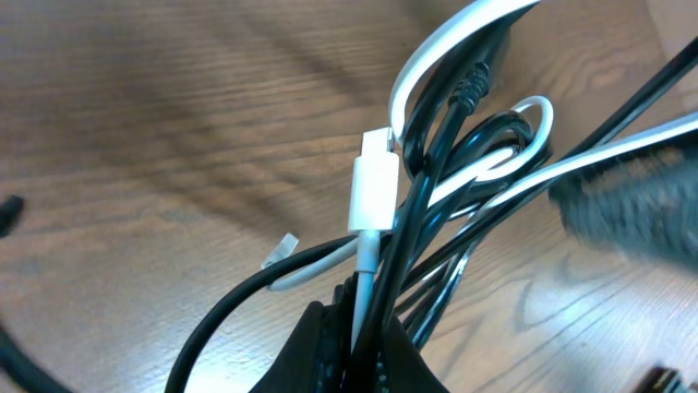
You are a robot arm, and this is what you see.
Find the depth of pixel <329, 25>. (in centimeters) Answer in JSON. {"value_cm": 32.4}
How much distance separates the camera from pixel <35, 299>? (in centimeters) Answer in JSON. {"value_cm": 20.5}
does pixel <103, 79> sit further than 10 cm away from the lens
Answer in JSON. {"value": true}
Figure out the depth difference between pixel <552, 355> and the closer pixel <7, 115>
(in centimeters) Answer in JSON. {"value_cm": 17.9}
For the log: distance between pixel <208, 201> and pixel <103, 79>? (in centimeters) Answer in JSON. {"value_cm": 10.7}
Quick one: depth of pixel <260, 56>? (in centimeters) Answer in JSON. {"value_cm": 28.9}
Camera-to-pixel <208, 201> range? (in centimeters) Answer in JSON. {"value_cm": 25.5}
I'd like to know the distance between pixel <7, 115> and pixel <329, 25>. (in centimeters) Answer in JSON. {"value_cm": 24.4}
